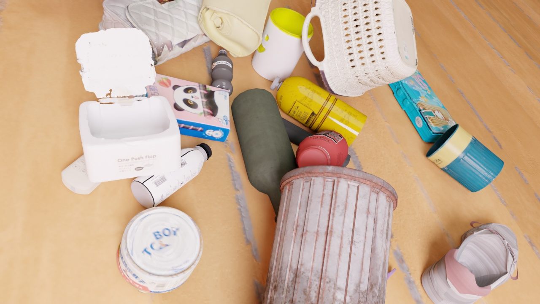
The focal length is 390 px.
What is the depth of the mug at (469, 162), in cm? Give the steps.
Edges: (439, 137), (493, 180)
Physical size: about 13.0 cm
Apparent size = sqrt((493 - 439)^2 + (180 - 137)^2) = 69 px
Distance from the camera = focal length * physical size / apparent size = 390 * 13.0 / 69 = 73.5 cm
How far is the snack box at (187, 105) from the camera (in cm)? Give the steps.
Edges: (144, 95), (229, 114)
Physical size: about 12.9 cm
Apparent size = sqrt((229 - 144)^2 + (114 - 95)^2) = 87 px
Distance from the camera = focal length * physical size / apparent size = 390 * 12.9 / 87 = 57.8 cm
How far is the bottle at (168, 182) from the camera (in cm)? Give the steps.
Edges: (135, 198), (211, 150)
Physical size: about 11.4 cm
Apparent size = sqrt((211 - 135)^2 + (198 - 150)^2) = 90 px
Distance from the camera = focal length * physical size / apparent size = 390 * 11.4 / 90 = 49.4 cm
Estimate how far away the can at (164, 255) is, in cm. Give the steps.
Edges: (159, 206), (159, 292)
Physical size: about 9.3 cm
Apparent size = 292 - 206 = 86 px
Distance from the camera = focal length * physical size / apparent size = 390 * 9.3 / 86 = 42.2 cm
